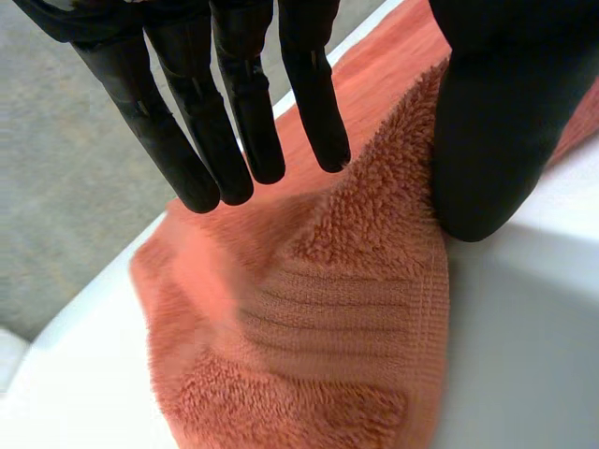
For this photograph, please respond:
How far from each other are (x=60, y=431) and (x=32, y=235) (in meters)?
0.317

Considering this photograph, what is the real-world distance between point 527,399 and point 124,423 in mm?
228

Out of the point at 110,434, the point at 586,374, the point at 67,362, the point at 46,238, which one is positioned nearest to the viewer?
the point at 586,374

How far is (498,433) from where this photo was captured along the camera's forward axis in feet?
0.334

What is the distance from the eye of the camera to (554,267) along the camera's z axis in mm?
123

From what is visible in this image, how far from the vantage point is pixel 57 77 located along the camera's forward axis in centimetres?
45.7

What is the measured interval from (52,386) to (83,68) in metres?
0.377

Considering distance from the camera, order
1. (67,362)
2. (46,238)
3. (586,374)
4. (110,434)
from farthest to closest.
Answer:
(46,238) > (67,362) > (110,434) > (586,374)

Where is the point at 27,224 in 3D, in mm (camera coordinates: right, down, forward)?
(-362, -5, 483)

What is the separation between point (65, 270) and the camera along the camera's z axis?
51.3 centimetres

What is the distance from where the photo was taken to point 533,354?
0.360 feet

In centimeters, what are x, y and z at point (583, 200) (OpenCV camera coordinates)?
(10.4, -1.0, 13.3)

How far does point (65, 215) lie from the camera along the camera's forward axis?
49.7 centimetres

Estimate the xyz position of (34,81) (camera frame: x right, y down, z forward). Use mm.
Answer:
(-328, -180, 449)

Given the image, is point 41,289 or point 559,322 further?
point 41,289

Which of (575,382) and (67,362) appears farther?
(67,362)

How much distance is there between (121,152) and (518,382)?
1.729 feet

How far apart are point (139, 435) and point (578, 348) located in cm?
22.0

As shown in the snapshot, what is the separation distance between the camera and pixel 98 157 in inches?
19.51

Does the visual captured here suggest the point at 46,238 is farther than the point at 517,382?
Yes

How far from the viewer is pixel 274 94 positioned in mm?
574

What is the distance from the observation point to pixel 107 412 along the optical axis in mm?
250
